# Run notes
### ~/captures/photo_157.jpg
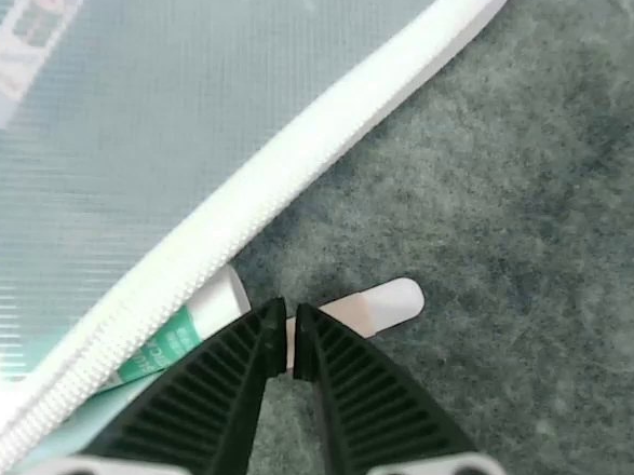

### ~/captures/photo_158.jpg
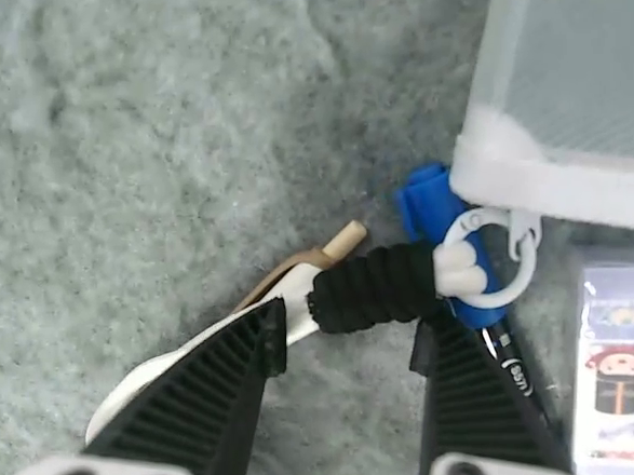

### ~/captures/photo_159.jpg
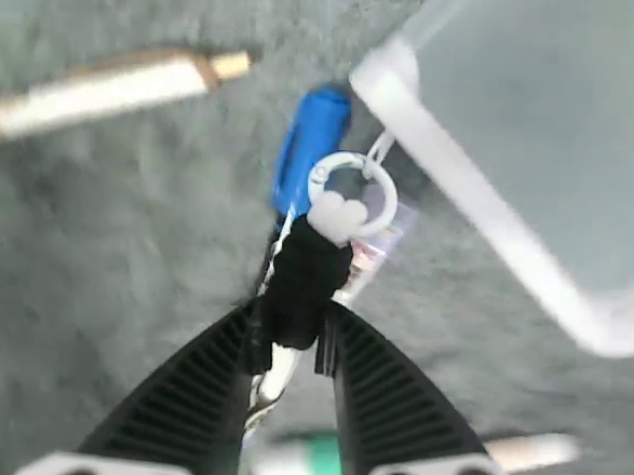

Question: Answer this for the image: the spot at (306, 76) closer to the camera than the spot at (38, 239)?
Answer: Yes.

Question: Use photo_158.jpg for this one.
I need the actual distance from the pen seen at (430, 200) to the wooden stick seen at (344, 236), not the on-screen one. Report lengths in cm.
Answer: About 2.6 cm.

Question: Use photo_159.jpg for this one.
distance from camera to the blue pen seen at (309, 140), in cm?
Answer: About 14.6 cm.

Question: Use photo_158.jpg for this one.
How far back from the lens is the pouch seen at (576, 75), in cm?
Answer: About 10.7 cm.

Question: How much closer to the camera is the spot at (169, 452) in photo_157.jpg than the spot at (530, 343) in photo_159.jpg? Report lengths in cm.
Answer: 10.2 cm.

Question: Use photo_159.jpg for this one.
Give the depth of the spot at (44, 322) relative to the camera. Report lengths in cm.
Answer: About 19.2 cm.

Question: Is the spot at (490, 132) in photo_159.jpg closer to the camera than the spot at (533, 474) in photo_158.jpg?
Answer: No.

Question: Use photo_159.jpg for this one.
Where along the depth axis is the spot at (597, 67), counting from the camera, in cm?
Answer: About 14.5 cm.

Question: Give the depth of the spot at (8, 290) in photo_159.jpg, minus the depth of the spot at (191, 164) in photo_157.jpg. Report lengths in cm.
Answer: 3.9 cm.

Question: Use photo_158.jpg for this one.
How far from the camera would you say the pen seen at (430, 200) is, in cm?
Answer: About 12.0 cm.

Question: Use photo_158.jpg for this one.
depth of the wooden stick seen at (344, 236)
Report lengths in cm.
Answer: About 13.2 cm.

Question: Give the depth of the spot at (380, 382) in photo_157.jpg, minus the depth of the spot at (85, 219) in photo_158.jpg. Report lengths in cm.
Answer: -6.1 cm.

